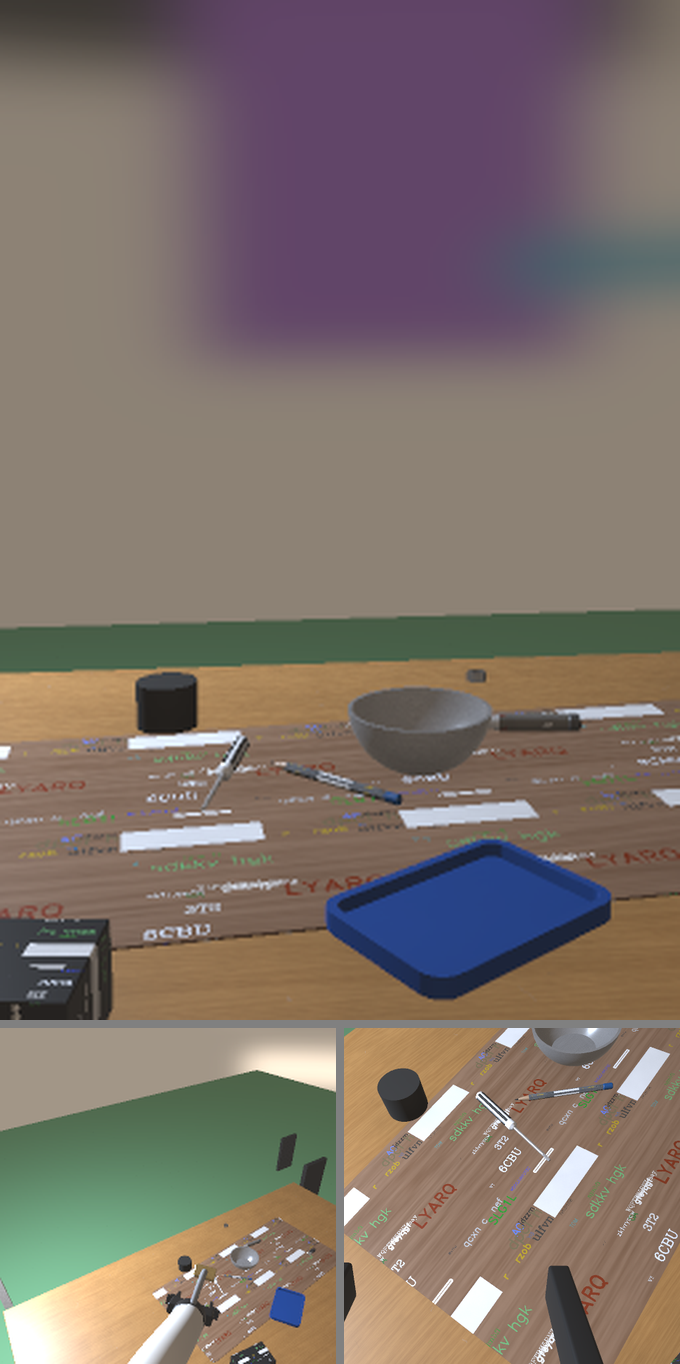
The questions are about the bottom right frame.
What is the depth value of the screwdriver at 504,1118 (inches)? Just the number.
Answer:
16.1
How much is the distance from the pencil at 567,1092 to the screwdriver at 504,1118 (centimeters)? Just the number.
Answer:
8.0
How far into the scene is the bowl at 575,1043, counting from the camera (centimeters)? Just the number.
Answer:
46.7
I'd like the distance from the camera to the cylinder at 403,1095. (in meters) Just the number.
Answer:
0.403
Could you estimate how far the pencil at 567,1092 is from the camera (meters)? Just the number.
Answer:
0.429
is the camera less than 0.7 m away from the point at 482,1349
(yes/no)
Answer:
Yes.
